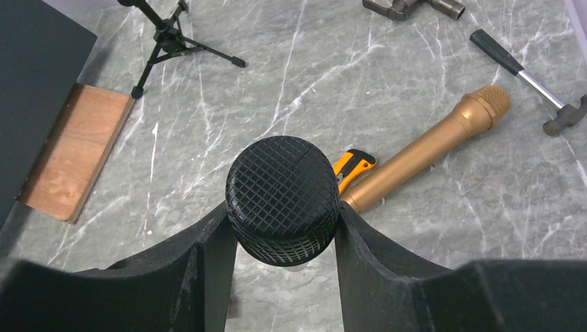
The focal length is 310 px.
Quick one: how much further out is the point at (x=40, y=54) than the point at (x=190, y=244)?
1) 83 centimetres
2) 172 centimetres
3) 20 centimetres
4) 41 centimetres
4)
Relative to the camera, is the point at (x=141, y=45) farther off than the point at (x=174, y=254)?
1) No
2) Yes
2)
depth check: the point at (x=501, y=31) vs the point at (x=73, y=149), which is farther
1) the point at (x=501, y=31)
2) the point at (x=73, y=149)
2)
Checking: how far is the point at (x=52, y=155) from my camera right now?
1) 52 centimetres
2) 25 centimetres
1)
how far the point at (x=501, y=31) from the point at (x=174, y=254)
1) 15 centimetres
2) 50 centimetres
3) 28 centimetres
2)
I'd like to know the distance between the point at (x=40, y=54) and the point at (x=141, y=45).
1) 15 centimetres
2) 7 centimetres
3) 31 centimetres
1)
